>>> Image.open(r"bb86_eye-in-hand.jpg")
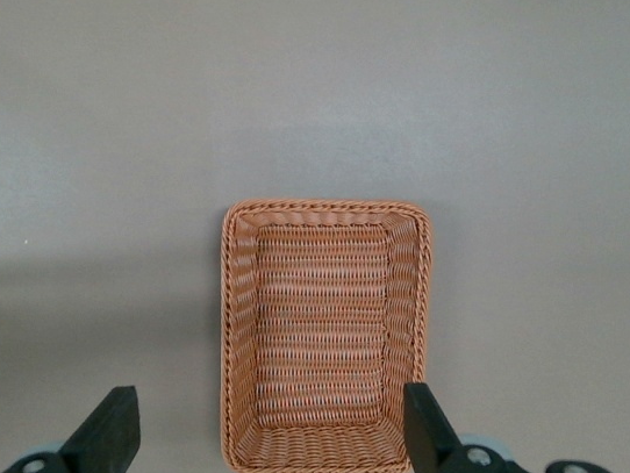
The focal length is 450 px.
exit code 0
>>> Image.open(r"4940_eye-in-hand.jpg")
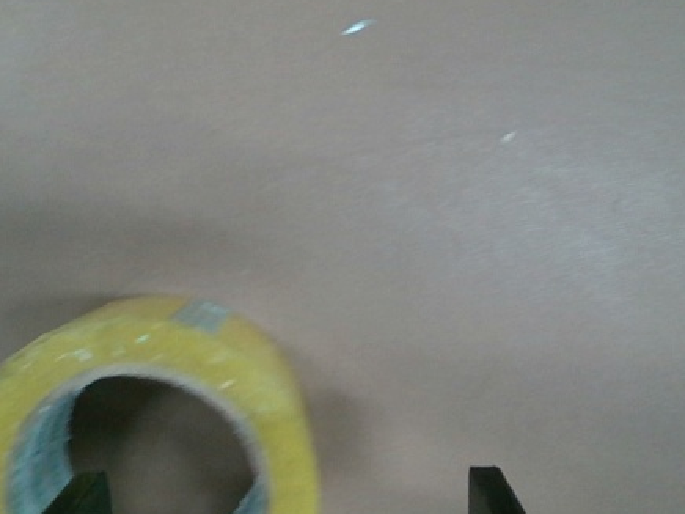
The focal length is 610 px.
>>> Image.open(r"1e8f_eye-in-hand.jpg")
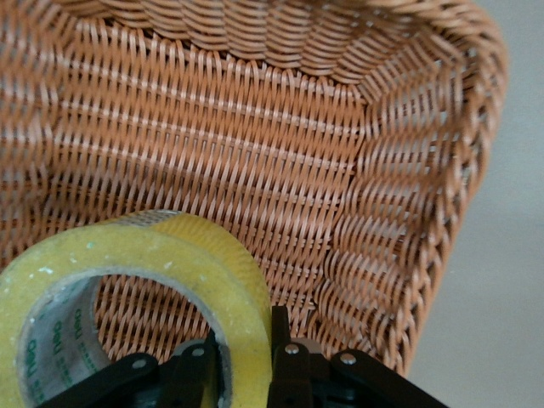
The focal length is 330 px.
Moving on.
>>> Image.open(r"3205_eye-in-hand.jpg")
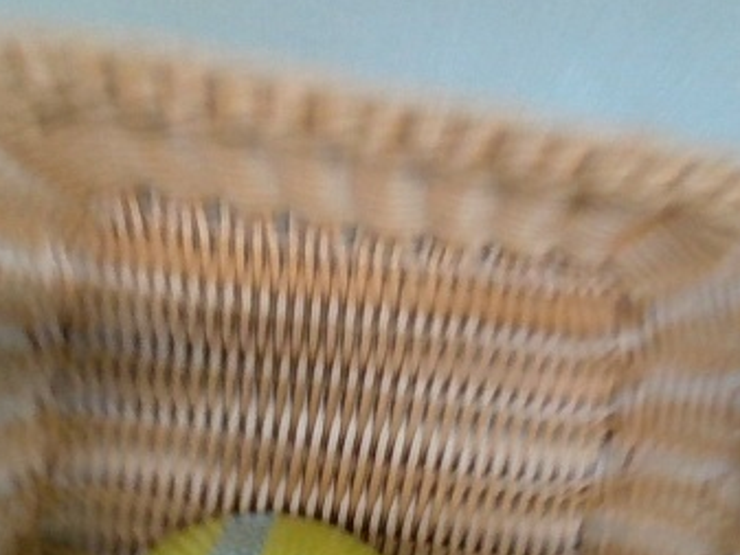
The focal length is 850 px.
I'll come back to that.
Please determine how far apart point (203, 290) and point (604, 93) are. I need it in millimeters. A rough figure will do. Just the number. 136
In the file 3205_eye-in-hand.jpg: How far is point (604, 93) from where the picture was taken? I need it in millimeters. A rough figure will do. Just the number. 261
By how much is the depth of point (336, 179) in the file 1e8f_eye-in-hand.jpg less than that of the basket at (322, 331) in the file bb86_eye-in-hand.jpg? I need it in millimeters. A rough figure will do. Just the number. 382
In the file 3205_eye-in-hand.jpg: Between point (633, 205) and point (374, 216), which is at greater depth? point (374, 216)
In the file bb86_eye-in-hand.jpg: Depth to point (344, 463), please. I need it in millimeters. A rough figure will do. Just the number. 560
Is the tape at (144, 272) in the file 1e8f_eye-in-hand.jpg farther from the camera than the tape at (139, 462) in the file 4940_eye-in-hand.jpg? Nope
